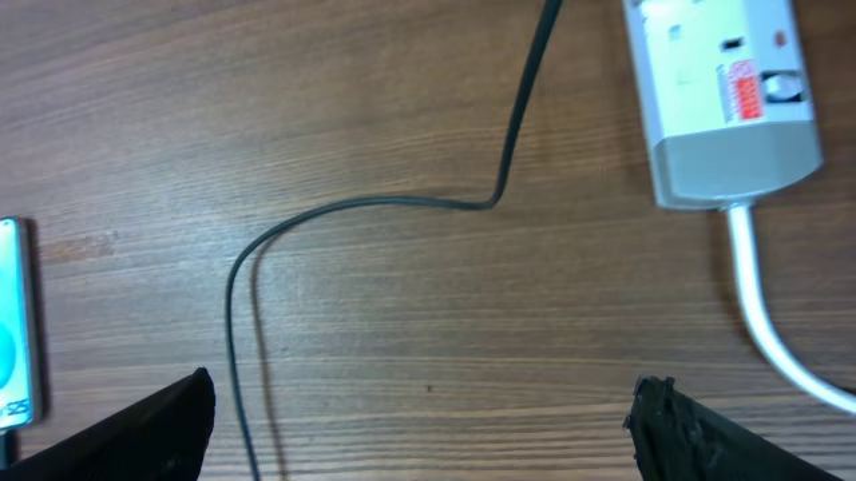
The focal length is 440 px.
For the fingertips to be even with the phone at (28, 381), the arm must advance 5.9 inches.
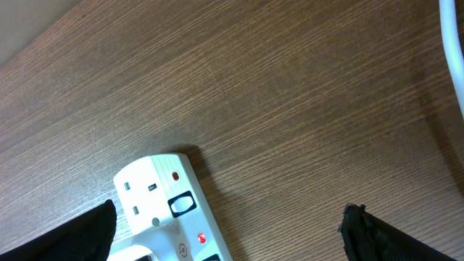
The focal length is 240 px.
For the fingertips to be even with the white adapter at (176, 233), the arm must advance 2.1 inches.
